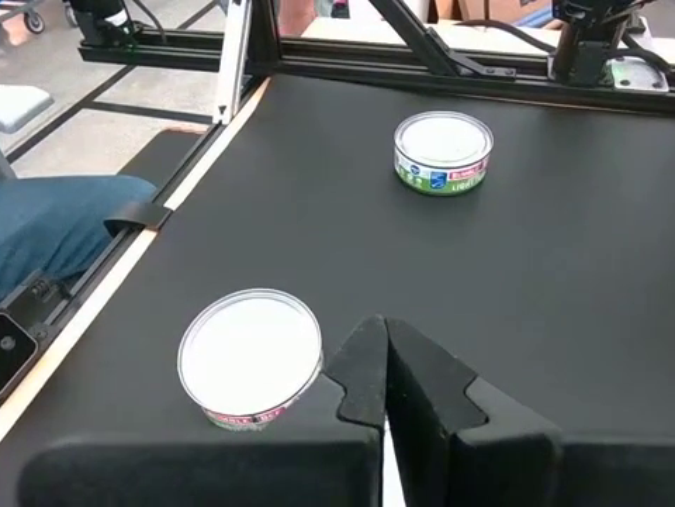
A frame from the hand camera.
how wide the green-label tin @ (443, 152) is (centimetres)? Number only.

8.1

Length of the straight line joining the pale-topped tin @ (252, 357) and the green-label tin @ (443, 152) (centimetres)? Number only.

23.6

